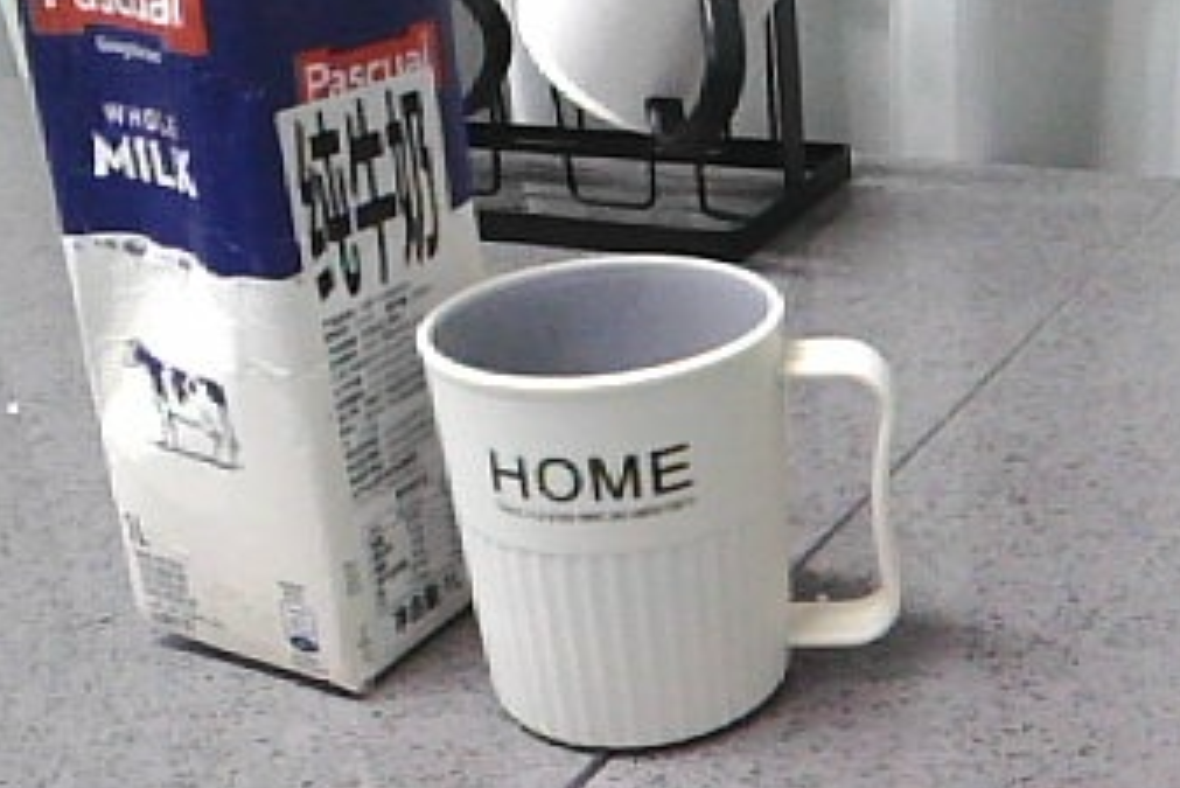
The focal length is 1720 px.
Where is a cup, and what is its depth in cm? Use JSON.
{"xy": [611, 390], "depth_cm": 35.6}
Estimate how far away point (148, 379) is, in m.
0.408
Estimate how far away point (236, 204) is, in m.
0.369
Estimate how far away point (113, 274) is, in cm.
39.8
